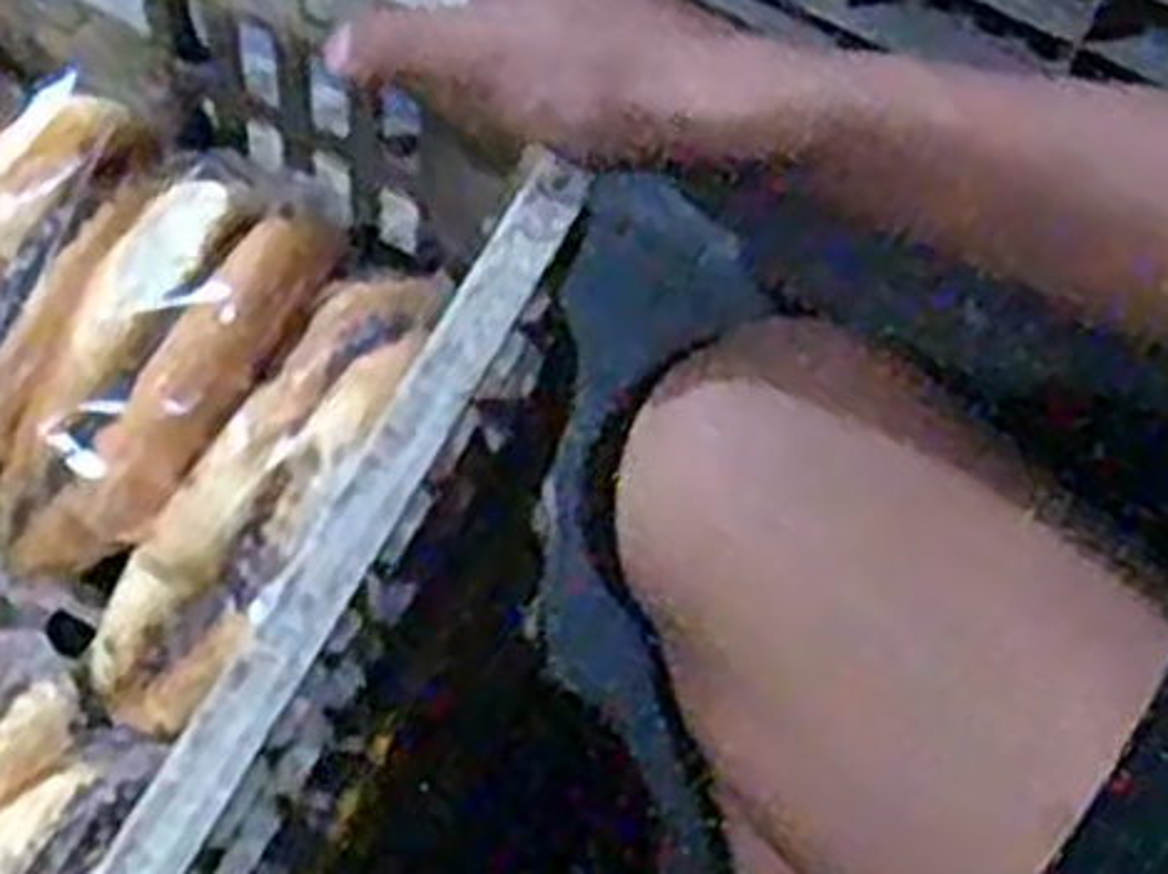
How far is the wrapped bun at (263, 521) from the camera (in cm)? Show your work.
Opposite edges: (387, 274), (113, 722)
Real size ≈ 14.4 cm
Size in pixels = √((387 − 113)² + (722 − 274)²) = 525 px
Focal length ≈ 1810 px
Distance from the camera = focal length × real size / size in pixels = 1810 × 14.4 / 525 = 49.6 cm
